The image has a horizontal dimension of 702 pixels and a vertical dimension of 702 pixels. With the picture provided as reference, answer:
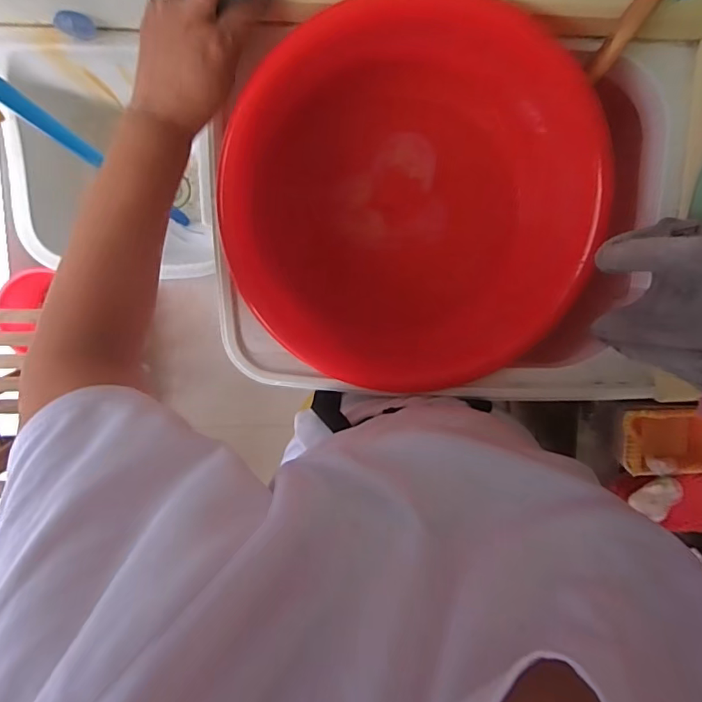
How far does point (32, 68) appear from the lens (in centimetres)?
72.9

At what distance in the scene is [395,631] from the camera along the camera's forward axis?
8.36 inches

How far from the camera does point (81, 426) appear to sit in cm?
27.7

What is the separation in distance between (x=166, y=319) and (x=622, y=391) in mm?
1072

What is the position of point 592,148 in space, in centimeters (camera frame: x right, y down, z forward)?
(23.4, -19.9, 42.2)

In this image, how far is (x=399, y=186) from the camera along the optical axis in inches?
20.95

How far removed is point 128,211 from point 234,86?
0.499 feet

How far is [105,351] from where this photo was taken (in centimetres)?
34.6

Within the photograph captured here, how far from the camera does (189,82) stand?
0.346 m

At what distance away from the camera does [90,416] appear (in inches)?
11.09

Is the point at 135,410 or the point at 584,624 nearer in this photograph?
the point at 584,624

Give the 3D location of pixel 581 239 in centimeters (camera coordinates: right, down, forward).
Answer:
(23.8, -11.8, 46.1)

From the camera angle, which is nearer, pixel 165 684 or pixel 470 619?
pixel 165 684

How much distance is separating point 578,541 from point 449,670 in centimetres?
12.0

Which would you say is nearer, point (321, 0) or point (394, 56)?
point (321, 0)

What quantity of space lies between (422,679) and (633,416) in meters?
0.488

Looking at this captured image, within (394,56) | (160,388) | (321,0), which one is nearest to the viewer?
(321,0)

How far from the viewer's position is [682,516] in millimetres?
653

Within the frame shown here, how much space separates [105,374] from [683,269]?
435mm

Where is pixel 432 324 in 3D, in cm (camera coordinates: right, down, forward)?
(9.5, -3.5, 52.8)

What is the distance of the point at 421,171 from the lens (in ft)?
1.725

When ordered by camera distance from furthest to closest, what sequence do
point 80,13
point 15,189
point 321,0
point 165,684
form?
point 15,189
point 80,13
point 321,0
point 165,684

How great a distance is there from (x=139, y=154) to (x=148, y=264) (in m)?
0.086
